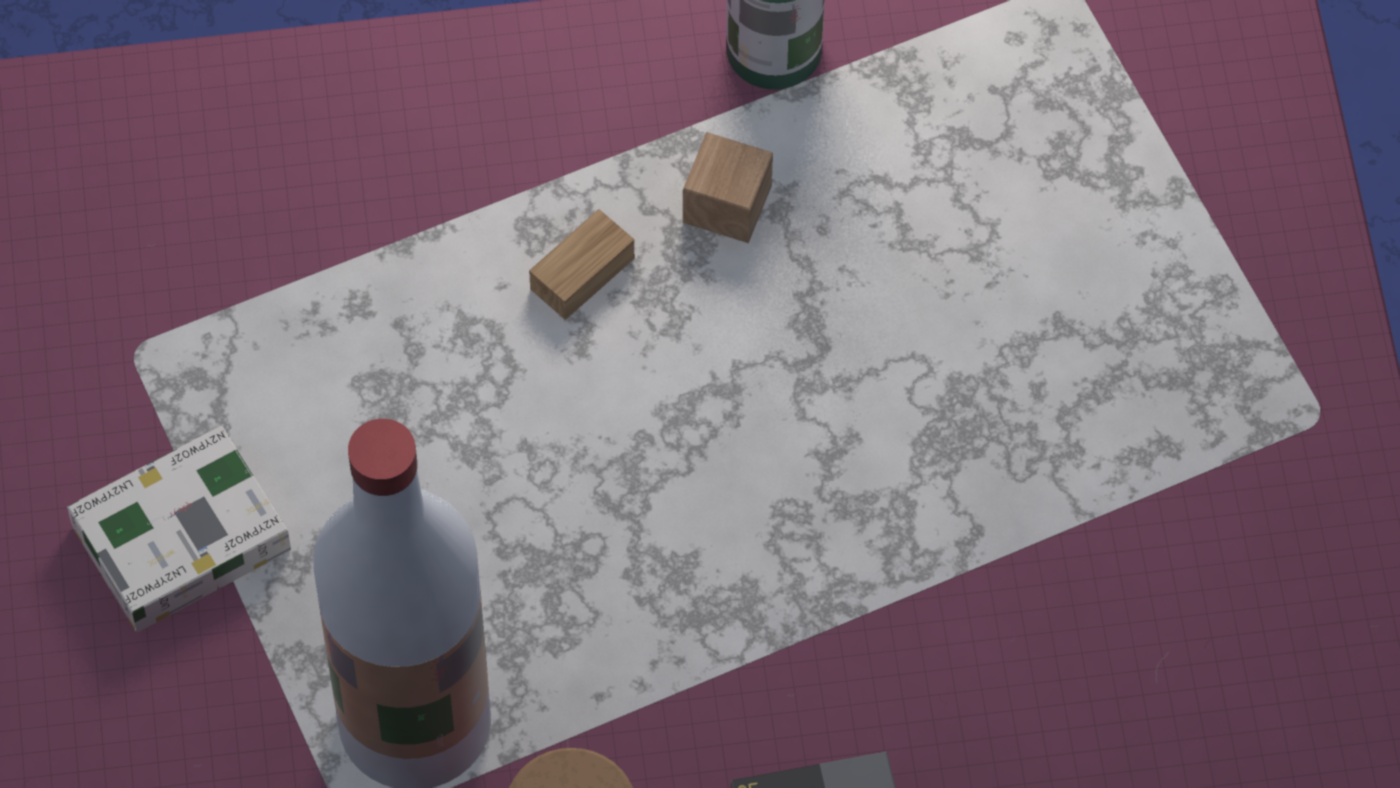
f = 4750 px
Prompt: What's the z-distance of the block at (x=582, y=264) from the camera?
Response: 2.5 meters

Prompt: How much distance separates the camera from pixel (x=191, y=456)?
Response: 2.4 meters

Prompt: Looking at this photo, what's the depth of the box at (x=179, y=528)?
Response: 2.4 meters

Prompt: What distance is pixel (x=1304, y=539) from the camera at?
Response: 2.4 meters

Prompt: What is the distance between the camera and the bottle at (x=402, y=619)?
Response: 2.2 meters

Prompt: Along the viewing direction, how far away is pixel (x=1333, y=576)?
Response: 2.4 meters

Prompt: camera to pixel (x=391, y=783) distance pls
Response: 2.3 meters

